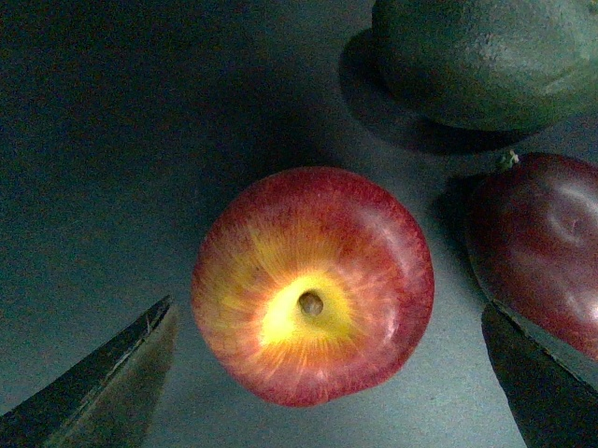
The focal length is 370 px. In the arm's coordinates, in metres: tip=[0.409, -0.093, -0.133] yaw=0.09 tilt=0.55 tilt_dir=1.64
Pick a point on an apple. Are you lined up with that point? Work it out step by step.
Apple: at (313, 285)
Where the gripper would land: (327, 309)
Offset right in the image ~ -0.004 m
Offset up in the image ~ 0.007 m
Image right, in the arm's axes = (cos(yaw), sin(yaw)) = (cos(0.09), sin(0.09)) = (0.996, 0.090)
Image up, in the arm's axes = (-sin(yaw), cos(yaw)) = (-0.090, 0.996)
Move = offset right * image right + offset up * image up = -0.004 * (0.996, 0.090) + 0.007 * (-0.090, 0.996) = (-0.005, 0.007) m
Goal = tip + move = (0.409, -0.093) + (-0.005, 0.007) = (0.404, -0.086) m
Distance to move = sqrt((-0.005)**2 + 0.007**2) = 0.009 m
Lined up (within 0.02 m)? 0.009 < 0.02, so yes
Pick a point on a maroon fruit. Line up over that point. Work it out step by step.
Maroon fruit: at (542, 253)
Where the gripper would land: (327, 309)
Offset right in the image ~ 0.073 m
Offset up in the image ~ 0.017 m
Image right, in the arm's axes = (cos(yaw), sin(yaw)) = (cos(0.09), sin(0.09)) = (0.996, 0.090)
Image up, in the arm's axes = (-sin(yaw), cos(yaw)) = (-0.090, 0.996)
Move = offset right * image right + offset up * image up = 0.073 * (0.996, 0.090) + 0.017 * (-0.090, 0.996) = (0.071, 0.024) m
Goal = tip + move = (0.409, -0.093) + (0.071, 0.024) = (0.480, -0.069) m
Distance to move = sqrt(0.071**2 + 0.024**2) = 0.075 m
Lined up before the move (within 0.02 m)? 0.075 >= 0.02, so no
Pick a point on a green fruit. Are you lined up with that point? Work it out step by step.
Green fruit: at (486, 56)
Where the gripper would land: (327, 309)
Offset right in the image ~ 0.047 m
Offset up in the image ~ 0.076 m
Image right, in the arm's axes = (cos(yaw), sin(yaw)) = (cos(0.09), sin(0.09)) = (0.996, 0.090)
Image up, in the arm's axes = (-sin(yaw), cos(yaw)) = (-0.090, 0.996)
Move = offset right * image right + offset up * image up = 0.047 * (0.996, 0.090) + 0.076 * (-0.090, 0.996) = (0.040, 0.080) m
Goal = tip + move = (0.409, -0.093) + (0.040, 0.080) = (0.449, -0.013) m
Distance to move = sqrt(0.040**2 + 0.080**2) = 0.089 m
Lined up (within 0.02 m)? 0.089 >= 0.02, so no
